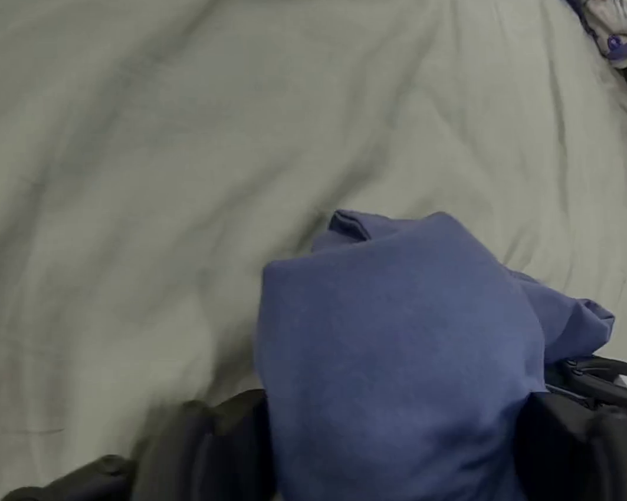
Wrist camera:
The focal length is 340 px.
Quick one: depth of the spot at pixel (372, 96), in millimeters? 156
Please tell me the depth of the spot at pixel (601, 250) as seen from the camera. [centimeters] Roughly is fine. 25
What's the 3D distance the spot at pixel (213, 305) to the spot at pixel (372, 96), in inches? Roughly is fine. 5
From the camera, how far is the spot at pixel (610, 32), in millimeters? 450
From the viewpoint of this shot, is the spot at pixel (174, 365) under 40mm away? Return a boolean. False
